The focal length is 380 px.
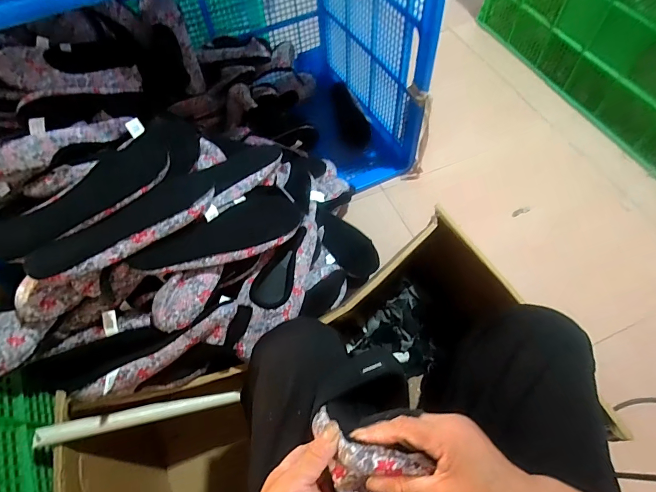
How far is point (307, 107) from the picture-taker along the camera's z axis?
133.3cm

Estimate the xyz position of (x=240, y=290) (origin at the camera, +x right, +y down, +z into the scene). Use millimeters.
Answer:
(-142, 72, 615)

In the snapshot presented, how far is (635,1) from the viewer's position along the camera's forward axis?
105.4cm

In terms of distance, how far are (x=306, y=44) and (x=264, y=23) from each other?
0.15 m

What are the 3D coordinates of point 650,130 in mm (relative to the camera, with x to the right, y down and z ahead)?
(968, -347, 1141)

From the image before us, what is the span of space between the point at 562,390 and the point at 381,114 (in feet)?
3.06

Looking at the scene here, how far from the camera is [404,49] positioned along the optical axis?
922 mm

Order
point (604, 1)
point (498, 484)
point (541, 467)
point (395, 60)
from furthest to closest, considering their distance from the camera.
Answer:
point (604, 1)
point (395, 60)
point (541, 467)
point (498, 484)

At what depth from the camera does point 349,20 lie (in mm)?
1100

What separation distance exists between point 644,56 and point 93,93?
144.0cm

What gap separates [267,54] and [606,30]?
3.305ft

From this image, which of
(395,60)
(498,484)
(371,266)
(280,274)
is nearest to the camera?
(498,484)

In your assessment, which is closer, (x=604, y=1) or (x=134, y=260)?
(x=134, y=260)

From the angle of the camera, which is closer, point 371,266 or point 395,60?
point 371,266

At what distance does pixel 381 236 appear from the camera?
1.01 metres

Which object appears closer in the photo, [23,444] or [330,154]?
[23,444]

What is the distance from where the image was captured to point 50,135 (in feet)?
1.97

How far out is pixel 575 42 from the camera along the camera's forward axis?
1.24 meters

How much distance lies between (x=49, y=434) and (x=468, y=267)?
0.70m

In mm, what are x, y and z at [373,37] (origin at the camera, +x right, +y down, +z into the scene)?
(122, -565, 1032)

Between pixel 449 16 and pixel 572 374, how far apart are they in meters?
1.67

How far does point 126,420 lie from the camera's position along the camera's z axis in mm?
576

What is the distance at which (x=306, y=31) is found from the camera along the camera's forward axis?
49.00 inches
